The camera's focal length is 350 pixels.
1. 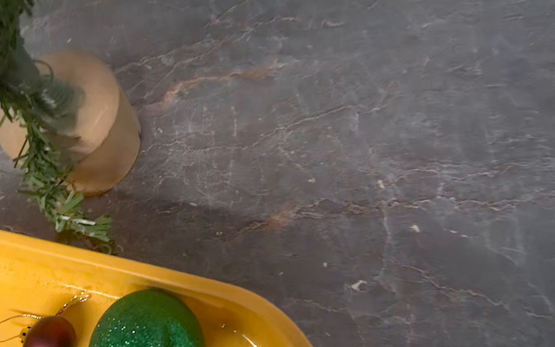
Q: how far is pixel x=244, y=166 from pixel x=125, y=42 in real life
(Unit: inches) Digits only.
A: 5.3
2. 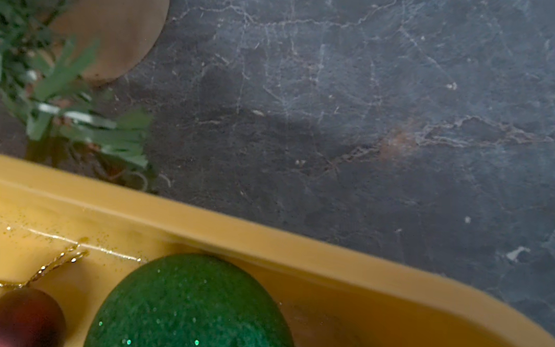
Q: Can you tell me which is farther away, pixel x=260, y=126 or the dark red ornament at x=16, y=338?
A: pixel x=260, y=126
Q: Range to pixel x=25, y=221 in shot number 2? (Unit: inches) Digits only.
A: 4.4
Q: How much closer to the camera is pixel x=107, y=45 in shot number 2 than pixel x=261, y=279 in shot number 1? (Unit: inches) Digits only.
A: 3.9
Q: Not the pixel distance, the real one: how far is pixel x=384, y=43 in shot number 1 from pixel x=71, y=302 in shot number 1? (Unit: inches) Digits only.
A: 10.5
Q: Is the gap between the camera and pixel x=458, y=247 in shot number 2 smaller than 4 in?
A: nope
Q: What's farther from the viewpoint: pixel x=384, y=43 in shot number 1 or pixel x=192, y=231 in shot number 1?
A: pixel x=384, y=43 in shot number 1
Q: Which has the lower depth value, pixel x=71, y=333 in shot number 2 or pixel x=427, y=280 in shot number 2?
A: pixel x=427, y=280 in shot number 2
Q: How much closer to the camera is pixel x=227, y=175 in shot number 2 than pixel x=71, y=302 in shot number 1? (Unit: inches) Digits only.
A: 2.1
